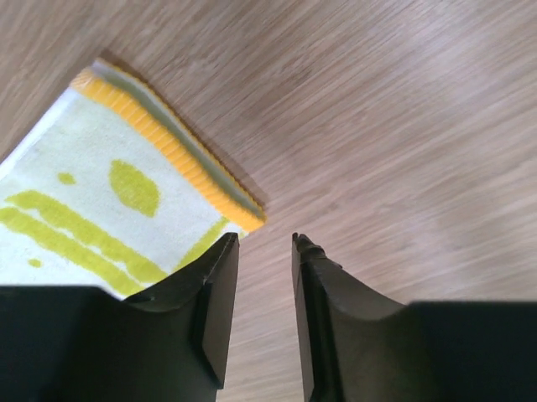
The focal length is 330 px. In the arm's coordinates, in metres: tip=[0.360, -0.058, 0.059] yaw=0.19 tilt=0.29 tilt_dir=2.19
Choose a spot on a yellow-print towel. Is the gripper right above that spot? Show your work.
Yellow-print towel: pixel (114, 197)
Spot straight below the gripper: (275, 184)
Error right in the image ≈ -0.099 m
Error up in the image ≈ -0.015 m
Image right, in the arm's axes = (cos(yaw), sin(yaw)) = (cos(0.19), sin(0.19)) = (0.982, 0.189)
Image up, in the arm's axes = (-sin(yaw), cos(yaw)) = (-0.189, 0.982)
Move = error right * image right + error up * image up = -0.099 * (0.982, 0.189) + (-0.015) * (-0.189, 0.982) = (-0.094, -0.033) m
New position = tip + move = (0.360, -0.058) + (-0.094, -0.033) = (0.266, -0.091) m
Distance to move = sqrt((-0.094)^2 + (-0.033)^2) = 0.100 m
Lined up (within 0.02 m)? 0.100 >= 0.02, so no
